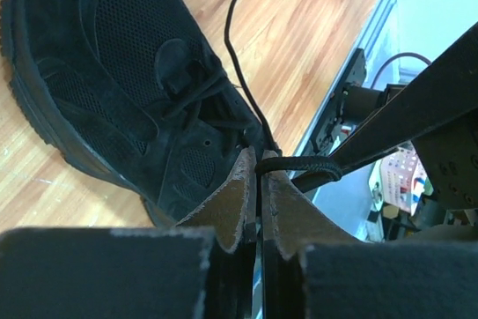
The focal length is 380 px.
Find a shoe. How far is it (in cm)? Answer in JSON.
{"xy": [130, 100], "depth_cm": 19.6}
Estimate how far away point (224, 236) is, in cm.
7.0
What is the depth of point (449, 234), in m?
0.148
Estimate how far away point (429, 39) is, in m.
0.839
